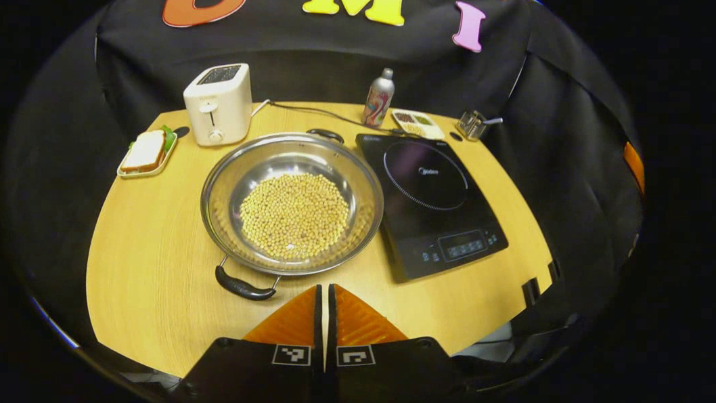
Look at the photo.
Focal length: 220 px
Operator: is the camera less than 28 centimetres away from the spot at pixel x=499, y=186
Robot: No.
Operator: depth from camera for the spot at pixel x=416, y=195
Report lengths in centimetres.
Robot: Approximately 35.9 centimetres.
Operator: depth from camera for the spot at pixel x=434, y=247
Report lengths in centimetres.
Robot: Its depth is about 29.9 centimetres.
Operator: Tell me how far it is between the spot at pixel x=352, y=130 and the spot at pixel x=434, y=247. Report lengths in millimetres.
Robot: Straight line: 402 millimetres.
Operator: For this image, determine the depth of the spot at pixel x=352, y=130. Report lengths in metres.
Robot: Estimated at 0.548 metres.
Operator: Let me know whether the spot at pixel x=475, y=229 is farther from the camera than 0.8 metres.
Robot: No.
